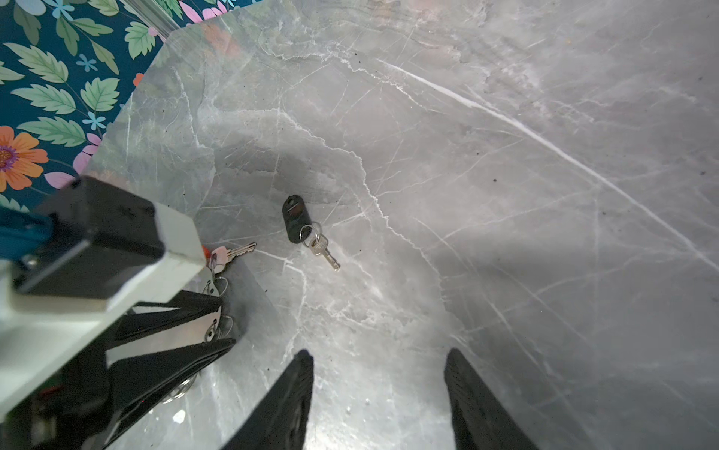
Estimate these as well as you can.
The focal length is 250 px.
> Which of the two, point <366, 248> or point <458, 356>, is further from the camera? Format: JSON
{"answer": "point <366, 248>"}
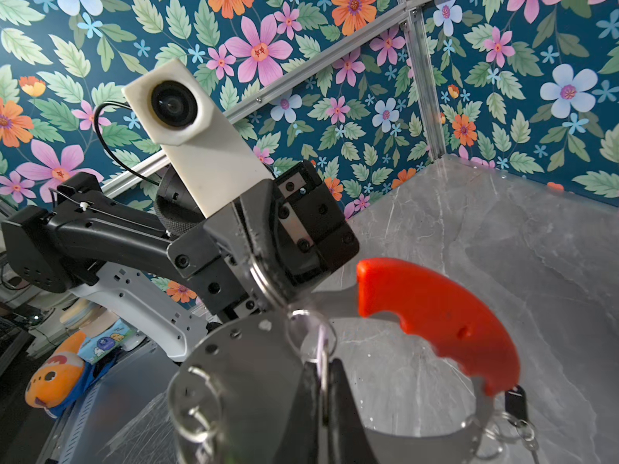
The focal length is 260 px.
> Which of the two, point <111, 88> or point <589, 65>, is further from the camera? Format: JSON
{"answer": "point <111, 88>"}
